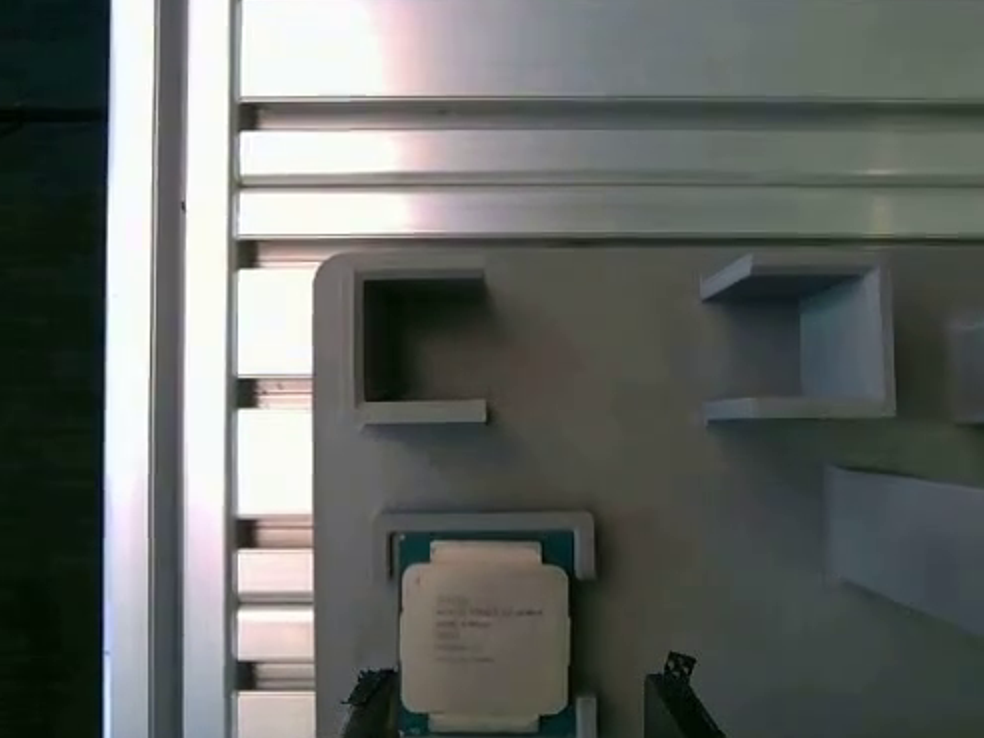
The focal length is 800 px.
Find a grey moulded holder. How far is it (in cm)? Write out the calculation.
Position in the image: (823, 303)
Opposite edges: (796, 252), (799, 418)
Span in pixels = √((799 - 796)² + (418 - 252)²) = 166 px
Real span ≈ 3.8 cm
Distance from the camera = focal length × real span / span in pixels = 800 × 3.8 / 166 = 18.3 cm
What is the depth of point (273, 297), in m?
0.227
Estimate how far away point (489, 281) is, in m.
0.222
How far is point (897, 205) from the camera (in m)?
0.227
